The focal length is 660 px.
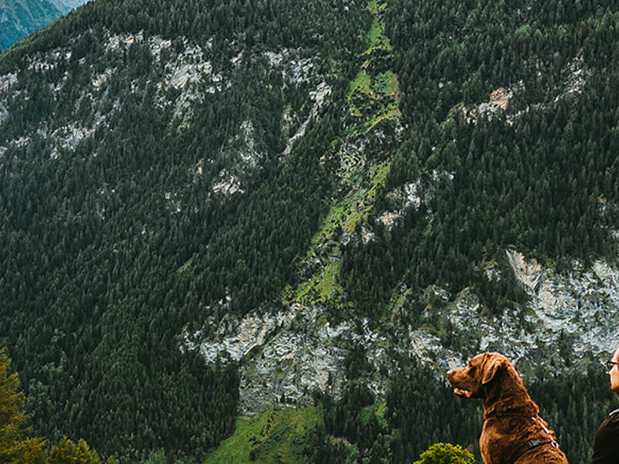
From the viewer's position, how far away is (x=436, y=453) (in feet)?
134

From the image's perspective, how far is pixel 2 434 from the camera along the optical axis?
41.1 metres

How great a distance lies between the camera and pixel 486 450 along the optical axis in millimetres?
7400

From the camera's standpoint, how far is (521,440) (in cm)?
730

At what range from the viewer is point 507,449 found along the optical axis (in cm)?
736

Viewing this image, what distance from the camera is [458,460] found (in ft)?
133

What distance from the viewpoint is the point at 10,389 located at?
46958 mm
